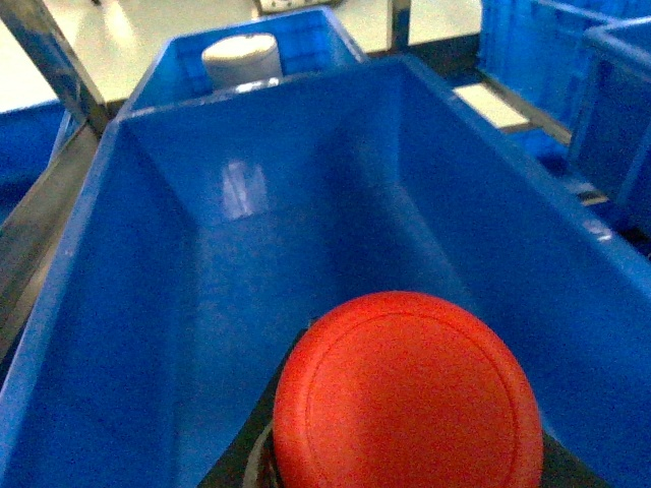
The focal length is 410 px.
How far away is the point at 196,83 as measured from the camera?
875 mm

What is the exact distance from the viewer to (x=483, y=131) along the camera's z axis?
1.118ft

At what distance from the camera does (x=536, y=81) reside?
72.1 cm

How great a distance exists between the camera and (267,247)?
53.3 cm

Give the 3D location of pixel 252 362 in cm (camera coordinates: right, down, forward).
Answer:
(-8.0, 11.2, 41.5)

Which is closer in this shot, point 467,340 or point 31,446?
point 467,340

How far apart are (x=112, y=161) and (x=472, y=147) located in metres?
0.343

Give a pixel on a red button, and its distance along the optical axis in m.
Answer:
(407, 390), 0.062 m

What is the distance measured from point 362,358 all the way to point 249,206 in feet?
1.733

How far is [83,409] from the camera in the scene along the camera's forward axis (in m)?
0.253

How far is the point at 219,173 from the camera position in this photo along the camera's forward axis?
53.1 centimetres

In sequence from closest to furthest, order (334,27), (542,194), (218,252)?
(542,194) < (218,252) < (334,27)

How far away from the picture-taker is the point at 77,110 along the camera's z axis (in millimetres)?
866

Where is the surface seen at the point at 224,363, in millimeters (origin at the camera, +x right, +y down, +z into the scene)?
(-110, 114, 417)

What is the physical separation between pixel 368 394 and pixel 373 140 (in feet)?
1.684

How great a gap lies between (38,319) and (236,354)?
0.202 meters

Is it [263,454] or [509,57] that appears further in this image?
[509,57]

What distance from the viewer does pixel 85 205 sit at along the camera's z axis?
1.120 ft
